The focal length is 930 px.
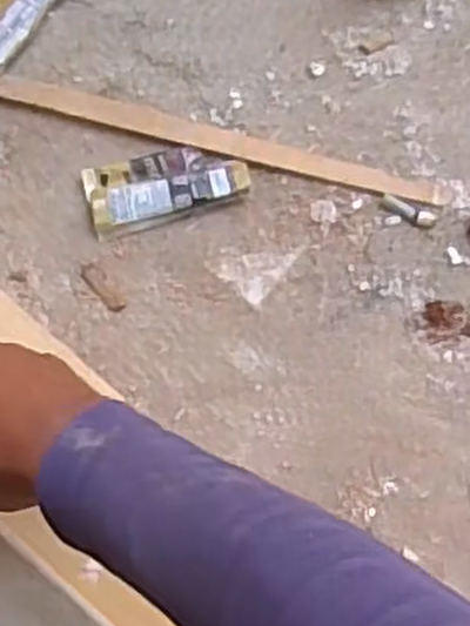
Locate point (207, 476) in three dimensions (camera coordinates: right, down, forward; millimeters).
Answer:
(-11, 66, 369)

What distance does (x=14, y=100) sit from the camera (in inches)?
27.32

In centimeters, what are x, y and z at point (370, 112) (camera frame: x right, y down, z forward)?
(9.9, -14.6, 70.1)

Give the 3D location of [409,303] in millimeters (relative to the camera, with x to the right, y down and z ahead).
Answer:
(124, -6, 667)

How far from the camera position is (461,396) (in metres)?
0.651

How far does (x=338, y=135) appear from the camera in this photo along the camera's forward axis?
697 millimetres

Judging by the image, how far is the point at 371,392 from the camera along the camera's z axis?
2.143 feet

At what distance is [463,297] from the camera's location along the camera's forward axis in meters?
0.670

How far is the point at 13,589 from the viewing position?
505 millimetres

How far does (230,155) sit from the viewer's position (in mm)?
686

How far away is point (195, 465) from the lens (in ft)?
1.224

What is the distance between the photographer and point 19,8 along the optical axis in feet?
2.331

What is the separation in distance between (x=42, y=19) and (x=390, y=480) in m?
0.425
